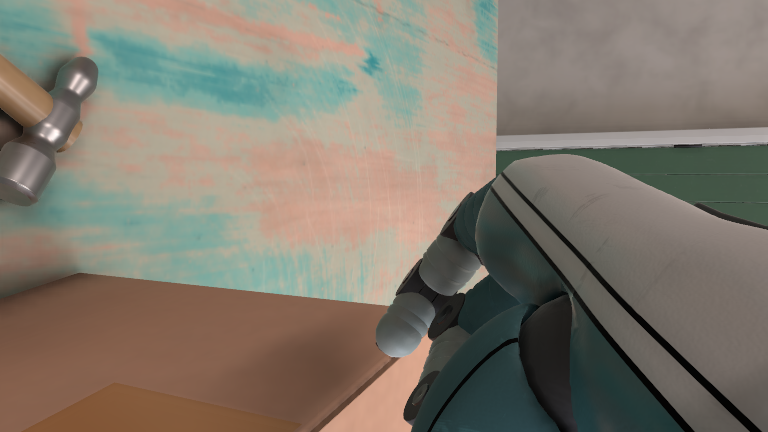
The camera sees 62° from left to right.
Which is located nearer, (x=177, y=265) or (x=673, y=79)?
(x=177, y=265)

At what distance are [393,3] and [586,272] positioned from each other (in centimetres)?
77.2

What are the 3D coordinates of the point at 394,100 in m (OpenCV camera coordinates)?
(0.013, -0.148, 0.818)

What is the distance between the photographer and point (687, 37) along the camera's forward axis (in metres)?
2.352

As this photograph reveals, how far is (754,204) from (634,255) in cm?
243.5

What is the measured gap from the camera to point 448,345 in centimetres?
16.7

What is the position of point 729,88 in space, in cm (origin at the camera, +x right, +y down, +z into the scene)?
(123.9, -45.7, 229.4)

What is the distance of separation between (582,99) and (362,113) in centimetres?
199.4

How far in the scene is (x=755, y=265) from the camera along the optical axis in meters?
0.067

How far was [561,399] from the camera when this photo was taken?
8.4 cm

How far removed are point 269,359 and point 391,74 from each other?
0.598m

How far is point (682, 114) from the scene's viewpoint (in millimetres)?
2370

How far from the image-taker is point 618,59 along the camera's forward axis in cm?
246.7

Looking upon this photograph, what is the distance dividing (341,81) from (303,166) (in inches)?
4.70

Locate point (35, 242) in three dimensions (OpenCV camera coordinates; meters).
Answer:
(-0.217, 0.016, 0.398)

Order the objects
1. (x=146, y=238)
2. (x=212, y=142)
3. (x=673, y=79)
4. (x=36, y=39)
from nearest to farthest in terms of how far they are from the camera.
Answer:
1. (x=36, y=39)
2. (x=146, y=238)
3. (x=212, y=142)
4. (x=673, y=79)

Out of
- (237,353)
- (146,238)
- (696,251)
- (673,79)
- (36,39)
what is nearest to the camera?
(696,251)

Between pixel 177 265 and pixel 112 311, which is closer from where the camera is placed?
pixel 112 311

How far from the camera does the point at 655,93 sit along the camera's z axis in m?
2.410

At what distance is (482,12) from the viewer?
3.594ft

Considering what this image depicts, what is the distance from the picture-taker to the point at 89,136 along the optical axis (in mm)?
430

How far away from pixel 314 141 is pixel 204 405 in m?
0.459

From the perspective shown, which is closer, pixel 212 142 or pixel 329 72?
pixel 212 142
